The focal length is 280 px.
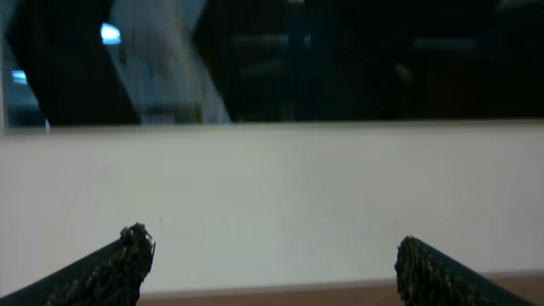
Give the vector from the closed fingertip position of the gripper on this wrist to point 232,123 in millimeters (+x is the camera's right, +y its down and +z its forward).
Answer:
(-94, -101, 532)

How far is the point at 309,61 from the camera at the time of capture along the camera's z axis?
63.6 centimetres

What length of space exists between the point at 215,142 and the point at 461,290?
58.7cm

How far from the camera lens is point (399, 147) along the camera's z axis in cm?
66.2

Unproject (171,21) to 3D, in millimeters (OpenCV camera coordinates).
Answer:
(-226, -289, 602)

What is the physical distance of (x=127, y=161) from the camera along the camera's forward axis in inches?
23.66

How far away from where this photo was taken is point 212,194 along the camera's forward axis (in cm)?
62.1

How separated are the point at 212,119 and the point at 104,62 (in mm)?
260

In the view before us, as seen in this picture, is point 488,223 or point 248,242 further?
point 488,223

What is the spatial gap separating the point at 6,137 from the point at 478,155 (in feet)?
3.541

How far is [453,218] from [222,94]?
636mm

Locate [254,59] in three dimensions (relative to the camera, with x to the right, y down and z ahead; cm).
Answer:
(-4.5, -21.1, 62.4)

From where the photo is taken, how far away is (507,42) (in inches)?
26.82

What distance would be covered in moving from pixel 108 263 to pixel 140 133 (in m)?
0.588

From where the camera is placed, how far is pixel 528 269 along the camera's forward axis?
0.701 m

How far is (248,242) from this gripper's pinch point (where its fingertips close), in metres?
0.566

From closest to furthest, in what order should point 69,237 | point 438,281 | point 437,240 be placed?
point 438,281
point 69,237
point 437,240

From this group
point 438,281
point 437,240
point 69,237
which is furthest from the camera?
point 437,240

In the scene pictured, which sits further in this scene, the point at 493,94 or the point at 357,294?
the point at 493,94

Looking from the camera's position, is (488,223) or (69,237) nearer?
(69,237)

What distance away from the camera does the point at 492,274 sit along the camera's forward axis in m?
0.681

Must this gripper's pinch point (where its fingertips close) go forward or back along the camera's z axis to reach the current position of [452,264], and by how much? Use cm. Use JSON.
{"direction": "back", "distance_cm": 2.4}

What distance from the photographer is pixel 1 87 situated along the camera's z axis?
0.583 meters

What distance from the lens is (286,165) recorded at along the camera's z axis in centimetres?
63.7

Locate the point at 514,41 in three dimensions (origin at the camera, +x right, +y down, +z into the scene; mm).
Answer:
(600, -280, 683)

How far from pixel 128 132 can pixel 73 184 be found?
161 mm

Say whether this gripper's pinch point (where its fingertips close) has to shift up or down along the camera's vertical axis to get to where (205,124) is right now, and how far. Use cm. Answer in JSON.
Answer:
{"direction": "up", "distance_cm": 9.8}
